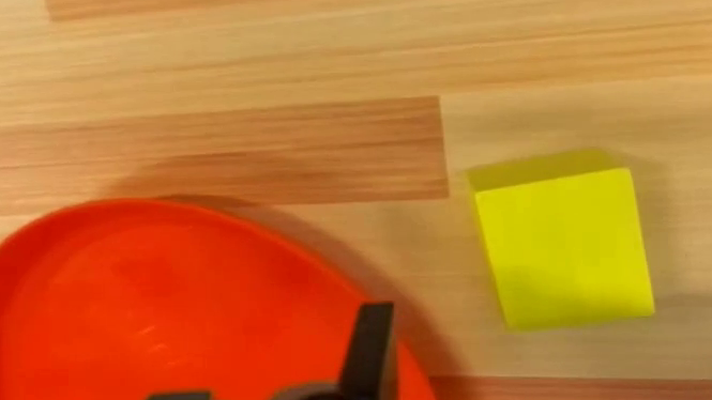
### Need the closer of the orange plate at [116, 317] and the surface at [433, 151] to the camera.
The surface at [433, 151]

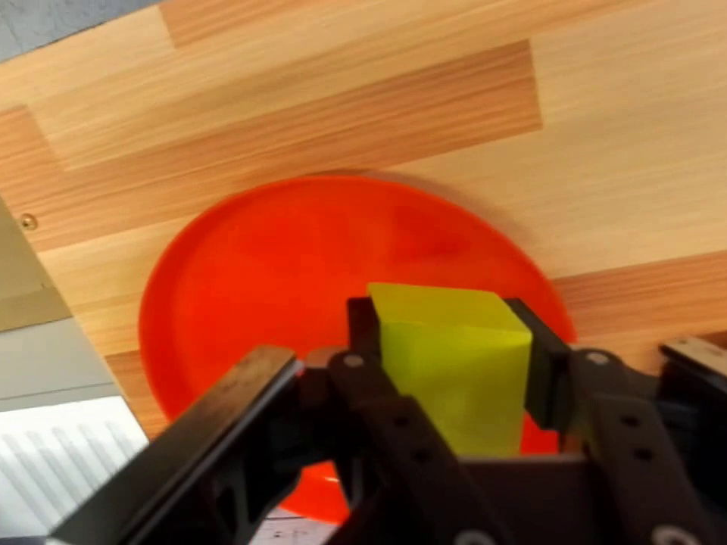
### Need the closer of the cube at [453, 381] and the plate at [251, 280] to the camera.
The cube

